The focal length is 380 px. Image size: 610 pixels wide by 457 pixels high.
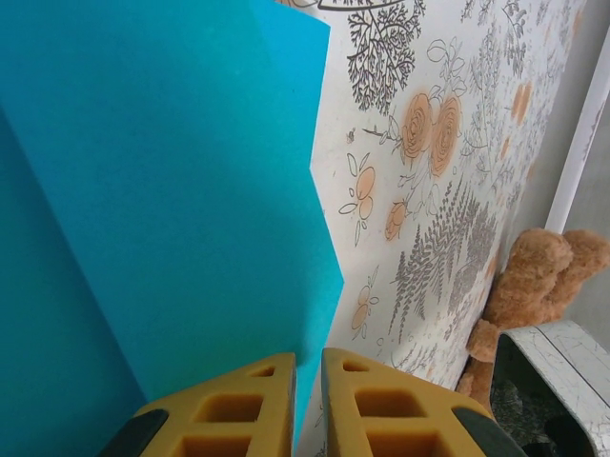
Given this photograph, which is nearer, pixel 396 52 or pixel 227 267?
pixel 227 267

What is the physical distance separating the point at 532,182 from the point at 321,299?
0.616 meters

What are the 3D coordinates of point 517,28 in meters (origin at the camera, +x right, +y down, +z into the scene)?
(0.141, -0.131, 0.243)

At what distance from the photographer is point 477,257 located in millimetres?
368

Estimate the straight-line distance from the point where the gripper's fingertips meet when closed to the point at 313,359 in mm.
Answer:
19

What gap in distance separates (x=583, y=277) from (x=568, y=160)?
0.202 metres

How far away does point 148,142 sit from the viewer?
61 millimetres

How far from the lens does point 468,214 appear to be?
0.278m

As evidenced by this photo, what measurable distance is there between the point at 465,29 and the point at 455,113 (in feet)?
0.127

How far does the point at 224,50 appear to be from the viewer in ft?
0.221

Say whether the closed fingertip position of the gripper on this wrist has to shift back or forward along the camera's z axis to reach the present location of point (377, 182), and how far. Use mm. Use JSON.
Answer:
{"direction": "forward", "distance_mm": 45}

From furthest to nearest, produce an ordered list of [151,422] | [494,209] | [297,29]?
[494,209] > [297,29] > [151,422]

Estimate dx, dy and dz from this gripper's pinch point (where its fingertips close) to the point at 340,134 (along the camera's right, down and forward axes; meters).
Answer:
(0.010, -0.062, 0.016)

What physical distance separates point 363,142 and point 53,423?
10.5 centimetres

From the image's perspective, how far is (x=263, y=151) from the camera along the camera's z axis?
0.263 ft

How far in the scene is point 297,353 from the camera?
0.106 meters

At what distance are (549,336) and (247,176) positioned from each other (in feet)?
0.328

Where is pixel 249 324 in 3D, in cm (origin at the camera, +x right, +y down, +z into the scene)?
(-1.2, 2.2, 8.8)

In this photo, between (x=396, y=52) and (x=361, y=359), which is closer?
(x=361, y=359)

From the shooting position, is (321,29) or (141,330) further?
(321,29)

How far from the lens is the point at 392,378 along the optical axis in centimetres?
7.3

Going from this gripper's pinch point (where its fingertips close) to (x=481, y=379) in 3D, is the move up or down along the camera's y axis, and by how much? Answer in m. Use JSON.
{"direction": "down", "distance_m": 0.177}

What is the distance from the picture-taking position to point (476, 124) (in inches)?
8.98

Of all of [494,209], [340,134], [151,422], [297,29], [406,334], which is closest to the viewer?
[151,422]

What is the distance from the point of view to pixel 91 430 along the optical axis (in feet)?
0.216

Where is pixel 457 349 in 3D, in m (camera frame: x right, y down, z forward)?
(0.182, 0.141, 0.434)

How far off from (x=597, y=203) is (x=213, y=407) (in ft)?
2.251
